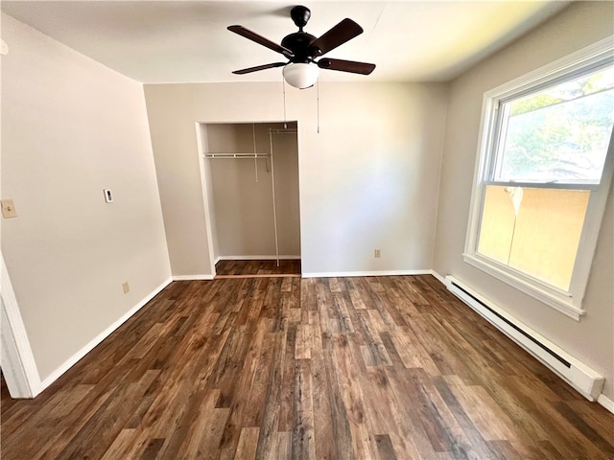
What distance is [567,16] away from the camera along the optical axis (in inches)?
64.6

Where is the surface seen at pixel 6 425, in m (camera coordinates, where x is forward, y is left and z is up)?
(1.46, 1.79, -1.16)

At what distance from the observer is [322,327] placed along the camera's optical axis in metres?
2.36

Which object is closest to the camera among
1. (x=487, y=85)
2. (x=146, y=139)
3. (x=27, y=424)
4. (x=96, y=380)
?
(x=27, y=424)

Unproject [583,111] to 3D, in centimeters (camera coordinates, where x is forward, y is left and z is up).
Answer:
(165, -187, 80)

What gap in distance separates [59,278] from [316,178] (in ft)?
8.59

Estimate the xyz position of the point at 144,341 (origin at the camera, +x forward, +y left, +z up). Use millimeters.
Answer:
(2186, 1456, -1001)

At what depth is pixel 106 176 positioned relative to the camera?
2312mm

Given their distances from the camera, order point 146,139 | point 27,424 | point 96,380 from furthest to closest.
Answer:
1. point 146,139
2. point 96,380
3. point 27,424

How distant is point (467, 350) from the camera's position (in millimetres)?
1998

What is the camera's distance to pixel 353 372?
1809mm

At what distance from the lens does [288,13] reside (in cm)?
165

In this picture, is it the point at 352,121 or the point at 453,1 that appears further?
the point at 352,121

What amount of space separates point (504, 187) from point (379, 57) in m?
1.71

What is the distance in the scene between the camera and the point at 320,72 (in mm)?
2660

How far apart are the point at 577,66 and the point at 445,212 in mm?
1764

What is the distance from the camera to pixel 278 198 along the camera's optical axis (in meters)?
4.12

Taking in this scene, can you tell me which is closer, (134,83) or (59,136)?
(59,136)

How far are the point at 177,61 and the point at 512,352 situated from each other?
12.8ft

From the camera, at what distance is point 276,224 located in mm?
4203

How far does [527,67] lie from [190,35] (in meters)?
2.69

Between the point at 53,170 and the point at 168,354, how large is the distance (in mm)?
1666
